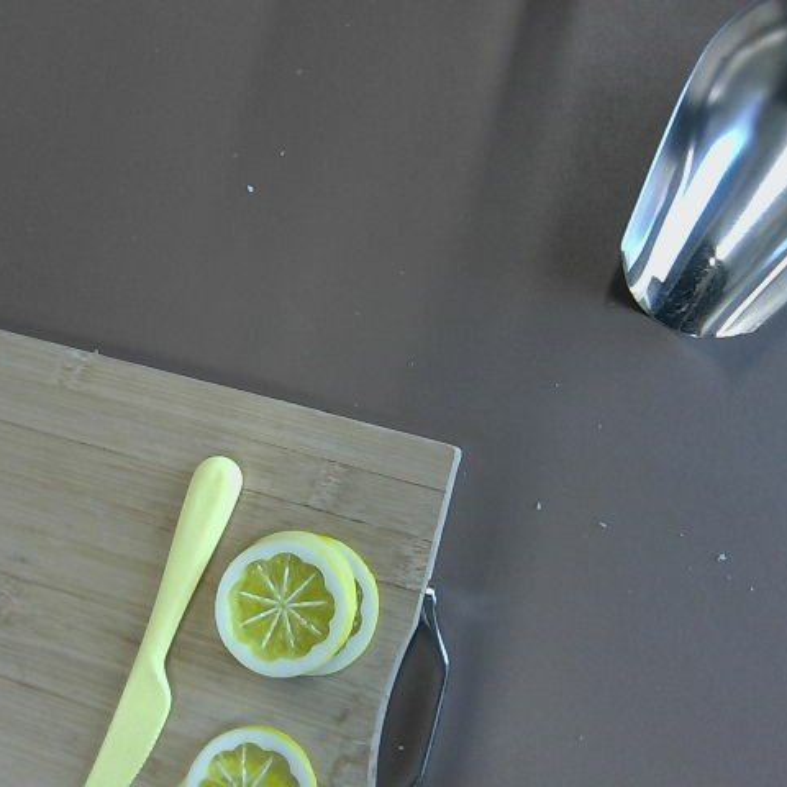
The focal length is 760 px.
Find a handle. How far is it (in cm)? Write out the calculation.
Location: (213, 491)
Endpoints: (155, 657), (225, 457)
Size in the image = sqrt((225 - 155)**2 + (657 - 457)**2) = 212 px
True size ~ 9.3 cm
Distance from the camera = focal length * true size / size in the image = 760 * 9.3 / 212 = 33.3 cm
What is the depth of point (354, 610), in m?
0.326
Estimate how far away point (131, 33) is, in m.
0.395
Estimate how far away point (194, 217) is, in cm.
37.9
